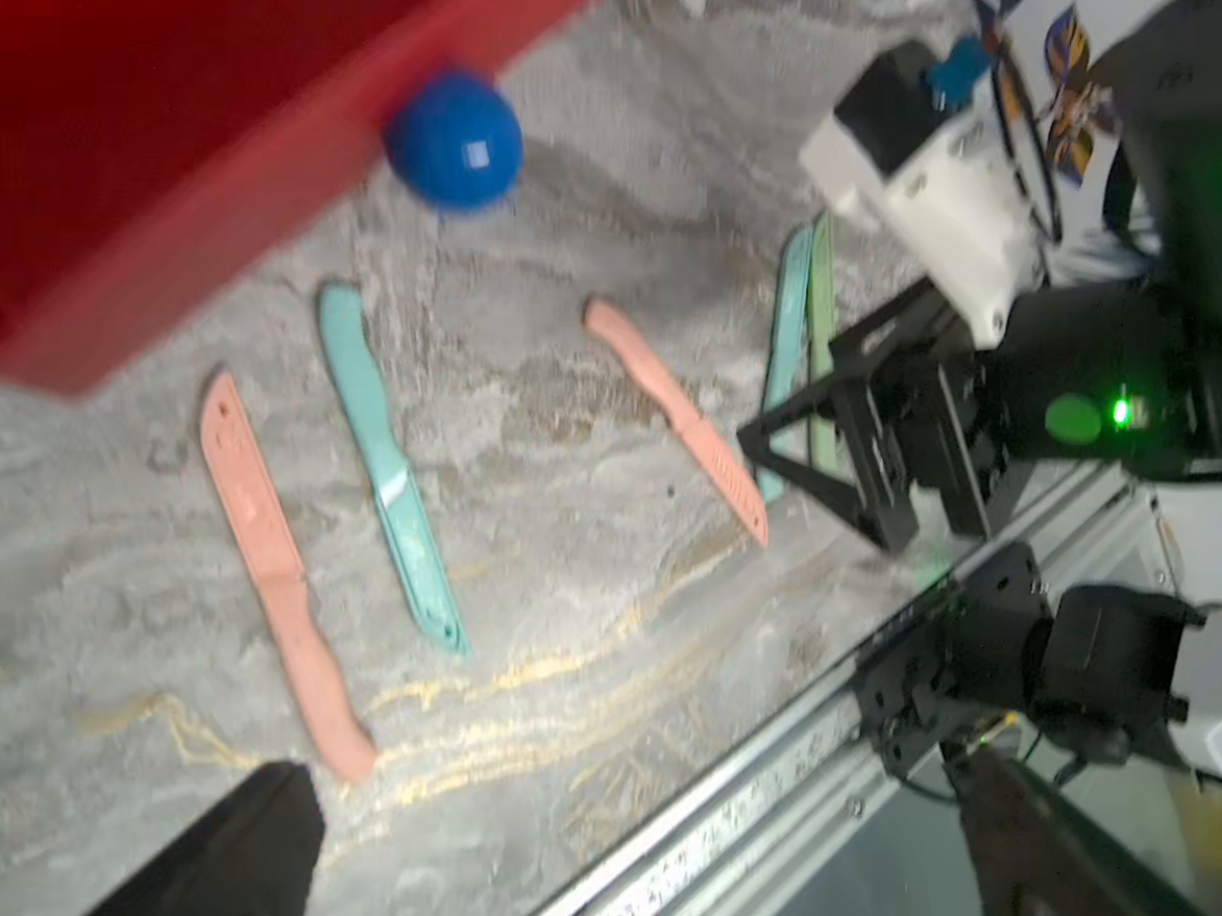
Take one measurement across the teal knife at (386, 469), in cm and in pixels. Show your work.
Actual size: about 16.1 cm
Edge pixels: (330, 287), (442, 646)
Size in pixels = sqrt((442 - 330)^2 + (646 - 287)^2) = 376 px
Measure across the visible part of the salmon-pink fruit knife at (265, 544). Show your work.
Actual size: about 16.9 cm
Edge pixels: (207, 393), (357, 783)
Size in pixels = sqrt((357 - 207)^2 + (783 - 393)^2) = 418 px
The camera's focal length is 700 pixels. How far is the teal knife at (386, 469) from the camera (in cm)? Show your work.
Distance = focal length * actual size / size in pixels = 700 * 16.1 / 376 = 30.0 cm
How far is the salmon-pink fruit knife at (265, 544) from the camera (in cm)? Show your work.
Distance = focal length * actual size / size in pixels = 700 * 16.9 / 418 = 28.3 cm
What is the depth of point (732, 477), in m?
0.413
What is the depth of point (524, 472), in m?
0.354
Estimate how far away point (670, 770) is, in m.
0.380
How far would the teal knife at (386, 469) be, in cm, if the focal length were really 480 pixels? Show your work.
Distance = focal length * actual size / size in pixels = 480 * 16.1 / 376 = 20.6 cm
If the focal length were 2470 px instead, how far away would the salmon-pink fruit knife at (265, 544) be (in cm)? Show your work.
Distance = focal length * actual size / size in pixels = 2470 * 16.9 / 418 = 99.9 cm
